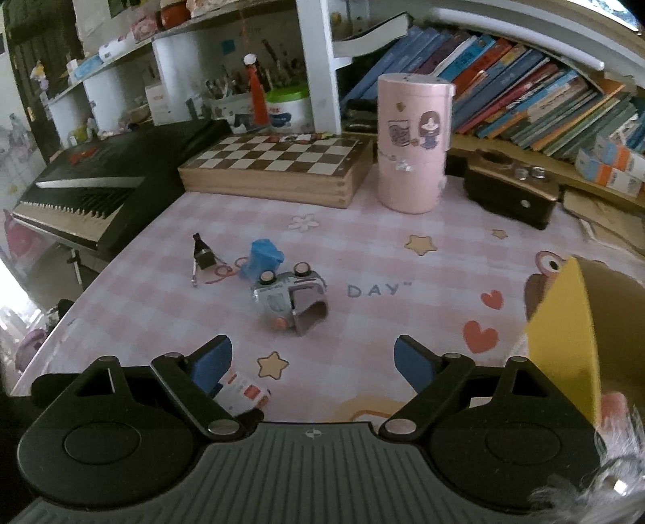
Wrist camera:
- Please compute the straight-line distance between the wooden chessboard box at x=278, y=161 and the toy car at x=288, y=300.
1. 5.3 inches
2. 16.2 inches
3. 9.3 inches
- 3. 9.3 inches
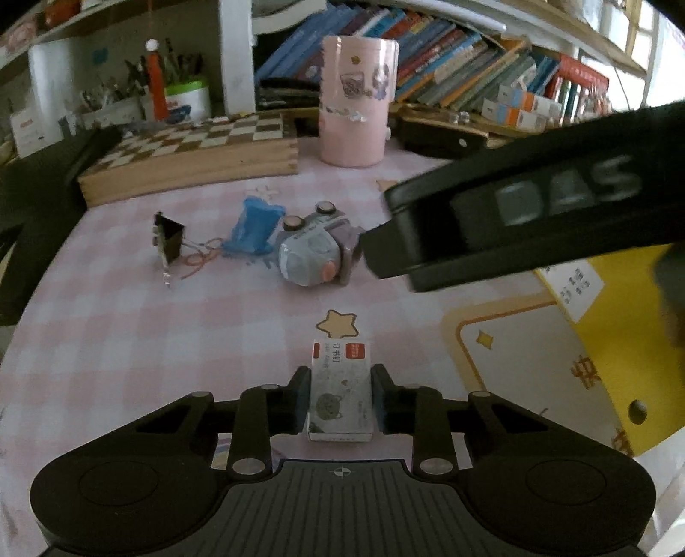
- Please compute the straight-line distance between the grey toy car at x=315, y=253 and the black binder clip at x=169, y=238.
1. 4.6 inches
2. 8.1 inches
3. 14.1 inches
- 1. 4.6 inches
